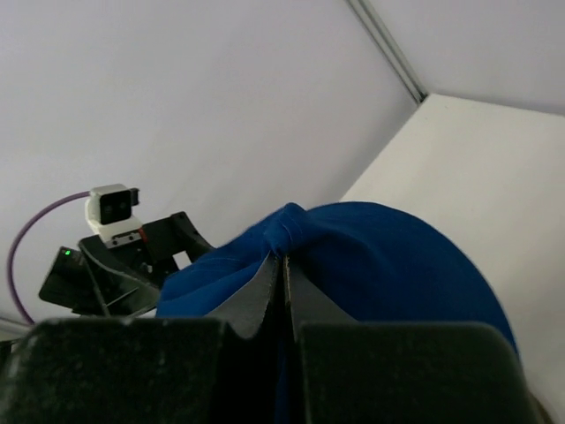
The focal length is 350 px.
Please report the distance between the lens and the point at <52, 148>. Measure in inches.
About 25.5 in
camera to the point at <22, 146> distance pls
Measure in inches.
About 24.7 in
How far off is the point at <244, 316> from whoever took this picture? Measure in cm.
About 7.8 cm
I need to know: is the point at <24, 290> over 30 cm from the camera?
Yes
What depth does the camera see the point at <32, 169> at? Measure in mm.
About 650 mm
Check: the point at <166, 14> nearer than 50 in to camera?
Yes
